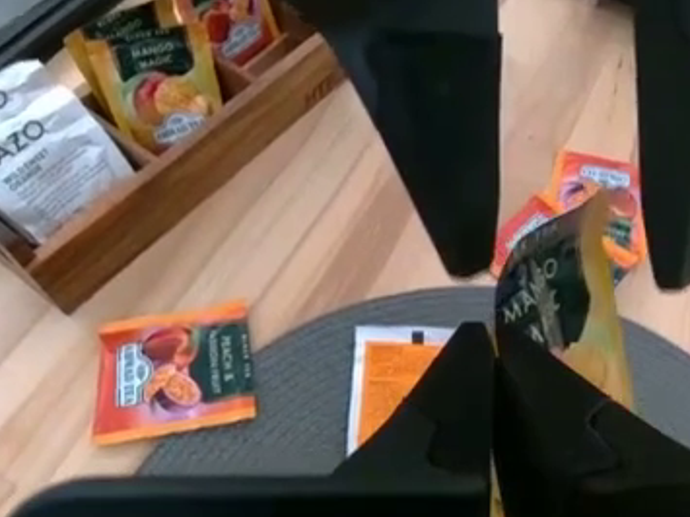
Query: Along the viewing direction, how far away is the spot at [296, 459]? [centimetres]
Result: approx. 31.2cm
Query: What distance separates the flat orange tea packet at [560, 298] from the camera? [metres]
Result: approx. 0.116m
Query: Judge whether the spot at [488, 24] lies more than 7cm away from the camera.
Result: yes
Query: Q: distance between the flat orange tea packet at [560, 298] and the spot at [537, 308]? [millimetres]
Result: approx. 6mm
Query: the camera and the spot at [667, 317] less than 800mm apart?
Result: yes
